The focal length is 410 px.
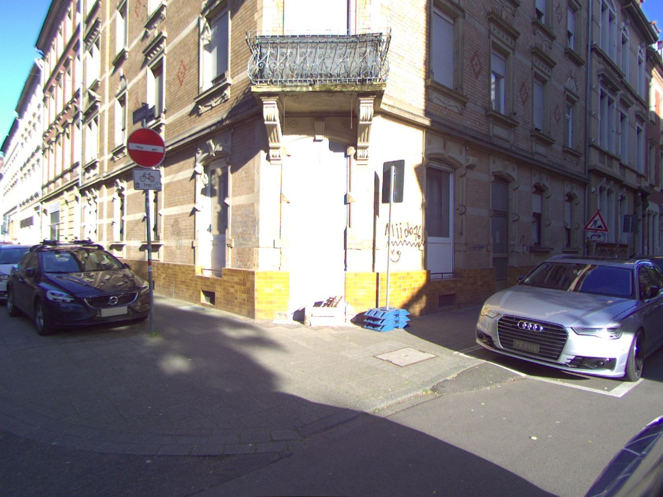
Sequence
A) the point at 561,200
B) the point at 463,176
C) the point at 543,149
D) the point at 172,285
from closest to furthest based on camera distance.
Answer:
the point at 463,176 < the point at 172,285 < the point at 543,149 < the point at 561,200

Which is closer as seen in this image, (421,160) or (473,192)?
(421,160)

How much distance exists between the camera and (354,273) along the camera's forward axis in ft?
26.0

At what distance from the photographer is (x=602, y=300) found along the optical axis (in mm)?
5483

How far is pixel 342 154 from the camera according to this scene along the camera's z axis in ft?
26.3

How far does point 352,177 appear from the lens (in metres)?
7.95

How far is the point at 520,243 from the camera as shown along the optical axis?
40.2ft

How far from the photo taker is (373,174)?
7985mm

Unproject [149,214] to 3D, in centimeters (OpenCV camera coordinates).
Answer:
(-576, -103, 1268)

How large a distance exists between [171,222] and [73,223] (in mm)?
13140

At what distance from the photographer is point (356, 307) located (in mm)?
7875

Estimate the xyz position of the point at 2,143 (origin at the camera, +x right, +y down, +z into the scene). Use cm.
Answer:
(-4192, -1292, 4964)

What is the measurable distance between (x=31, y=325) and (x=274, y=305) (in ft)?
14.6

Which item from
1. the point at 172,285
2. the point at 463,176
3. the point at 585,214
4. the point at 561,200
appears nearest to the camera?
the point at 463,176

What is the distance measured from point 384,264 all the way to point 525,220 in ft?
21.5

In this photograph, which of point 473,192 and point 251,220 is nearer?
point 251,220

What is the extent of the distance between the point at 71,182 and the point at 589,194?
77.7ft

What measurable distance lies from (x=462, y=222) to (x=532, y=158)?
404cm

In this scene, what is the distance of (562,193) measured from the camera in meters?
14.6

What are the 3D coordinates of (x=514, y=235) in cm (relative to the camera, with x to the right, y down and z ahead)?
(521, -37, 1216)

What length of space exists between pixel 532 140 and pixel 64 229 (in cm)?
2354

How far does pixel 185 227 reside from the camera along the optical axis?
34.8 ft

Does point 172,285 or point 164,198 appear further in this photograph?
point 164,198
